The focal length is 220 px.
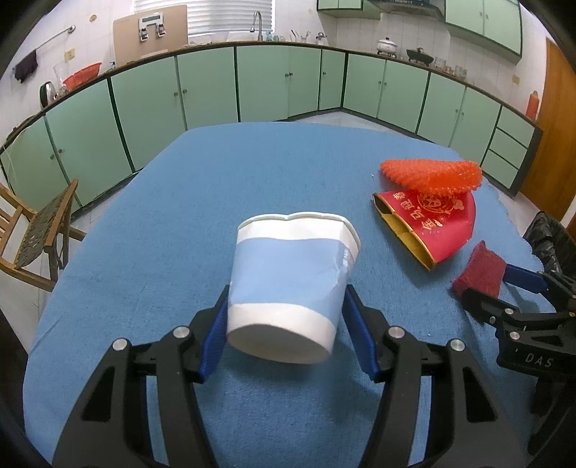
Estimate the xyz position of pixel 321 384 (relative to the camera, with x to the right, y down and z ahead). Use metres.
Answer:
(0.017, 0.082, 0.101)

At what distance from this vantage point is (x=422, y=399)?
0.09m

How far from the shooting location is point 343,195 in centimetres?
21.6

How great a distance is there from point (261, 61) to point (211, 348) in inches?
72.84

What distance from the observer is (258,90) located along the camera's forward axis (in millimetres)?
1460

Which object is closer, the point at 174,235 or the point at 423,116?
the point at 174,235

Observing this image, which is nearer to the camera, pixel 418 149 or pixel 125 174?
pixel 418 149

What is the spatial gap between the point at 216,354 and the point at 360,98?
262.6 centimetres

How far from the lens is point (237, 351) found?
0.11 metres

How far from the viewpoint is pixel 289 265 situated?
4.02 inches

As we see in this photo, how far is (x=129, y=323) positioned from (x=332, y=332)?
0.14 metres

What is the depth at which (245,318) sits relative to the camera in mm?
83

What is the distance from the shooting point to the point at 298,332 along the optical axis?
0.255 feet

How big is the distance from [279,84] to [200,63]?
73.4 cm

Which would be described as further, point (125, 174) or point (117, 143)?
point (125, 174)

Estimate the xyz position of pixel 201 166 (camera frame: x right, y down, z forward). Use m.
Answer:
(-0.114, -0.090, 0.259)

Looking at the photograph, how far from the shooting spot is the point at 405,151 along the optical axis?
1.002ft

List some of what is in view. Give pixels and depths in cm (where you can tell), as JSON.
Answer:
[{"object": "blue tablecloth", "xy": [180, 201], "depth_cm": 20.9}, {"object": "blue-and-white paper cup", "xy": [288, 274], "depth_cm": 9.8}, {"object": "bag", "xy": [547, 237]}, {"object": "wooden chair", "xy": [40, 230]}]
